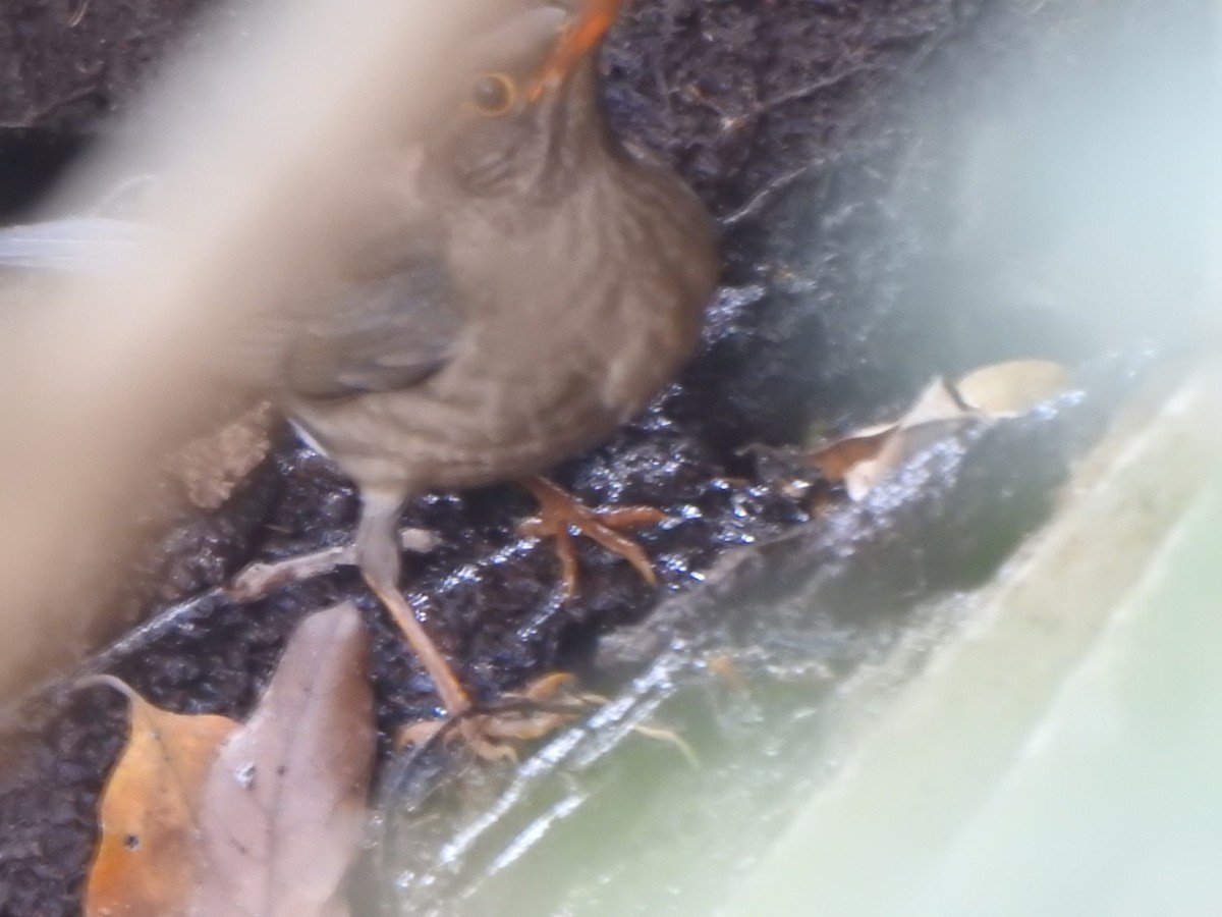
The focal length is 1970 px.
Query: Depth to the dead leaf at (937, 421), please. (Unit: inches) Digits only.
Result: 15.8
